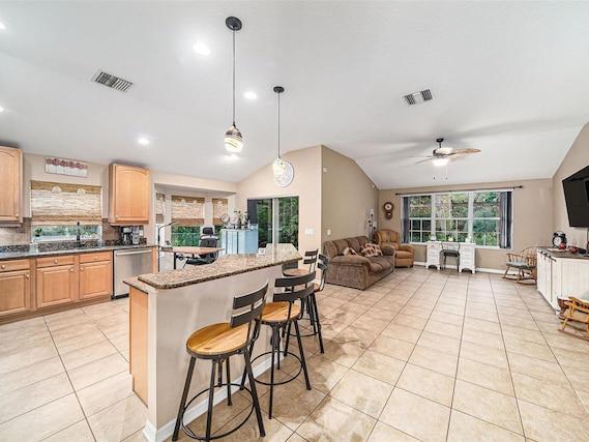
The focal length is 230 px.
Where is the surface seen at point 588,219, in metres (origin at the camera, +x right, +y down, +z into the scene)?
(4.27, -0.02, 3.10)

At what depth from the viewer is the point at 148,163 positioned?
15.7 ft

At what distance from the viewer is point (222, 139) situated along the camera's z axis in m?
4.50

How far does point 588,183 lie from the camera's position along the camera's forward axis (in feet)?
10.1

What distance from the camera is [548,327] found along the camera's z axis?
9.56 ft

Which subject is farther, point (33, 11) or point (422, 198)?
point (422, 198)

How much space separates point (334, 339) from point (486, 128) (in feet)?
14.2

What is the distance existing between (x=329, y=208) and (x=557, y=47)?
379cm

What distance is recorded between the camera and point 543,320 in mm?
3126

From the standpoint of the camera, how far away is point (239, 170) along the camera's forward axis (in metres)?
5.89

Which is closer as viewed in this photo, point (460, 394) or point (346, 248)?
point (460, 394)

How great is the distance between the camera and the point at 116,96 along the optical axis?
3118 mm

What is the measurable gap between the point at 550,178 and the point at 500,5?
592cm

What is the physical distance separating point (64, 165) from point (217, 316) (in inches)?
169

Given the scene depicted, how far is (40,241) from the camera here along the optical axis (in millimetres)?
3987

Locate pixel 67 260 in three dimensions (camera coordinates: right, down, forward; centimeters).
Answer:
(-343, 60, 375)

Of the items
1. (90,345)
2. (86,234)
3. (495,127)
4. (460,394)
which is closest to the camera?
(460,394)

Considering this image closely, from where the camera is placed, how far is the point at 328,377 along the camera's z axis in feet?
6.95

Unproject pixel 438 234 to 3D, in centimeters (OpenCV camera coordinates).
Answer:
(447, 41, 688)

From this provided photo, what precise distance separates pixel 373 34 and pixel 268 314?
262cm

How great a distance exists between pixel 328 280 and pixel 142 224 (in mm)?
3921

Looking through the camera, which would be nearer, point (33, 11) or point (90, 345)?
point (33, 11)

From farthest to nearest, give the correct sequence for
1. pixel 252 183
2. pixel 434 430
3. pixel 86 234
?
pixel 252 183 → pixel 86 234 → pixel 434 430
